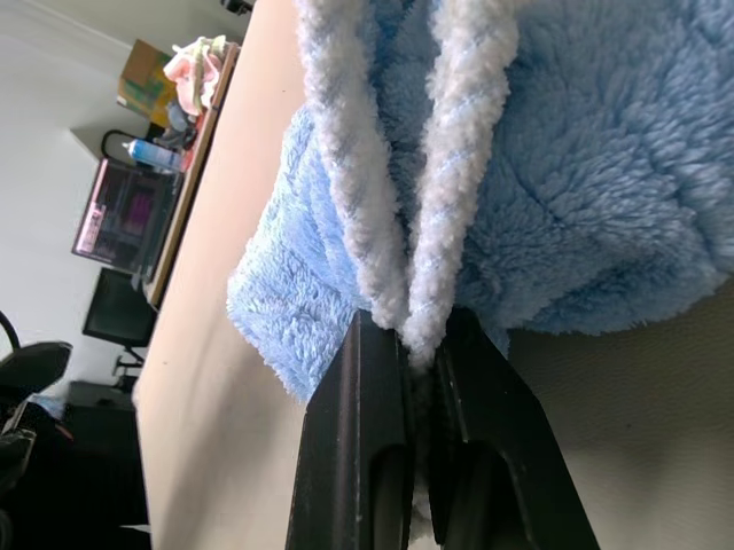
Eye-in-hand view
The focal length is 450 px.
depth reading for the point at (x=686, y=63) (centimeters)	6.1
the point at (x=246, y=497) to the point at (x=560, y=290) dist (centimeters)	20.1
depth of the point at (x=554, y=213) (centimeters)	6.9
